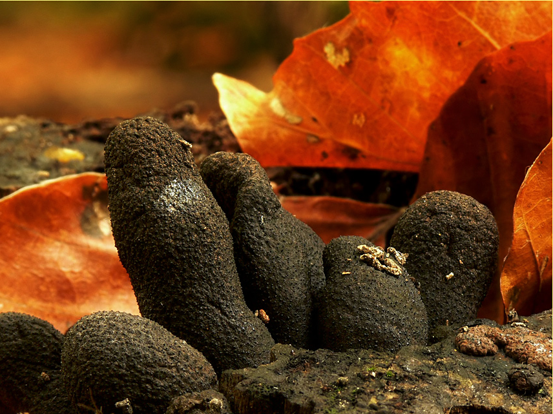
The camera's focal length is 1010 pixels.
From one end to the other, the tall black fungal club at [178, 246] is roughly 47 millimetres.
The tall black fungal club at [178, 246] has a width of 19 millimetres.
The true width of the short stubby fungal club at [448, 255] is 20 millimetres.
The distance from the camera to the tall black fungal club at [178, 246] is 173 millimetres.
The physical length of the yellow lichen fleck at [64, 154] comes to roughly 11 millimetres.
